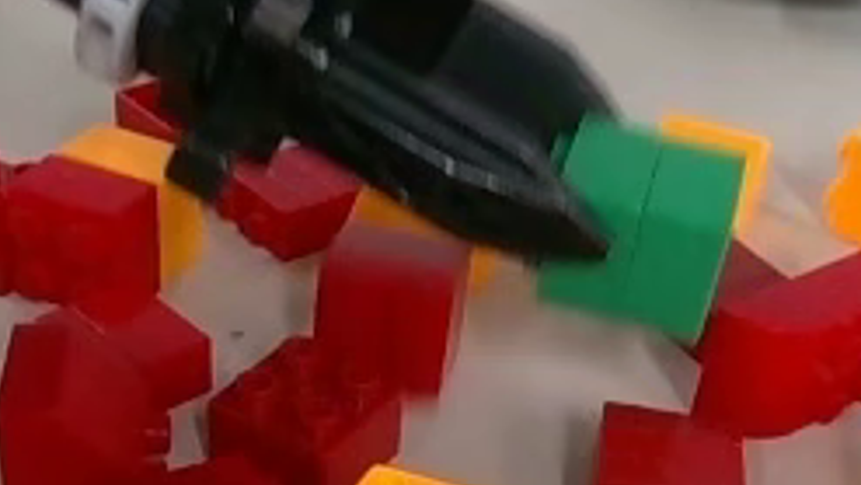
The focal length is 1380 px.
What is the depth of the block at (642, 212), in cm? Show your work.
True span ≈ 4.2 cm
Opposite edges: (612, 318), (665, 134)
Span in the image = sqrt((665 - 612)^2 + (318 - 134)^2) = 191 px
Depth = focal length * true span / span in the image = 1380 * 4.2 / 191 = 30.3 cm
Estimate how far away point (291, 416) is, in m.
0.281
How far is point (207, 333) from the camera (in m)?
0.331
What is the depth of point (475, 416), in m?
0.316
